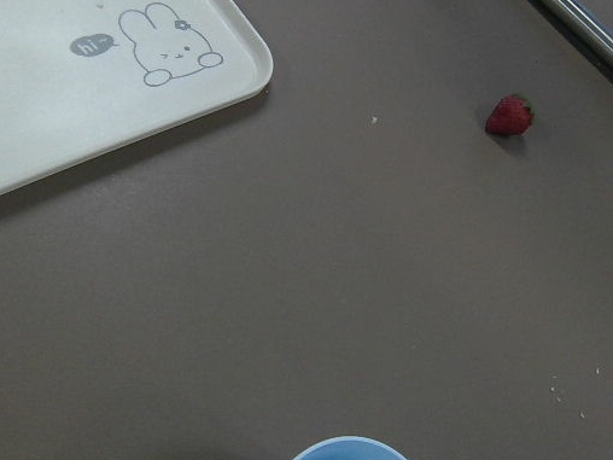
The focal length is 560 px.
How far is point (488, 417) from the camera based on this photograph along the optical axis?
338 mm

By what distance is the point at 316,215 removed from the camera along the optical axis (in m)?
0.36

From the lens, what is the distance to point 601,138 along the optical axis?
496 mm

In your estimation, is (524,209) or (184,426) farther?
(524,209)

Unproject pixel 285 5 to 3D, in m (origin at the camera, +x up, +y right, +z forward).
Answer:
(0.175, -0.016, 0.441)

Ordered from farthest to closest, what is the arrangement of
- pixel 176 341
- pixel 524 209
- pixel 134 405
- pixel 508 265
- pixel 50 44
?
pixel 524 209 > pixel 508 265 > pixel 50 44 > pixel 176 341 > pixel 134 405

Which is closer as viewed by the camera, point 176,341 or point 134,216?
point 176,341

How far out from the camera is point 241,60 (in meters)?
0.40

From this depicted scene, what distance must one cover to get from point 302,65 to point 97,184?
0.18m

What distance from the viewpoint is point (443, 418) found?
32.9cm

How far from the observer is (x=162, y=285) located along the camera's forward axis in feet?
1.02

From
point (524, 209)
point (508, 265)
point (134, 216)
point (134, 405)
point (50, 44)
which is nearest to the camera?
point (134, 405)

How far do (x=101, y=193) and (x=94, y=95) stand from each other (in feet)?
0.22

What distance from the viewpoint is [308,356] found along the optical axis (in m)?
0.32

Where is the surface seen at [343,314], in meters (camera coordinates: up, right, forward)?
(-0.051, 0.022, 0.338)

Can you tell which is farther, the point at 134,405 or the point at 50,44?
the point at 50,44

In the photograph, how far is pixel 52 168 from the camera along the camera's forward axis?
314 mm

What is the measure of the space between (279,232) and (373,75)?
0.17 m

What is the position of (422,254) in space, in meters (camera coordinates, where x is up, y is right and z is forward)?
(-0.016, 0.079, 0.377)

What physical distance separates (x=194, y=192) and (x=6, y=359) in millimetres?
134

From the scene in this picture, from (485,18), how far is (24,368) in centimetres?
47.1

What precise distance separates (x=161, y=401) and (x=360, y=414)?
0.11 meters

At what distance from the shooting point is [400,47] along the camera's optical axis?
0.46m
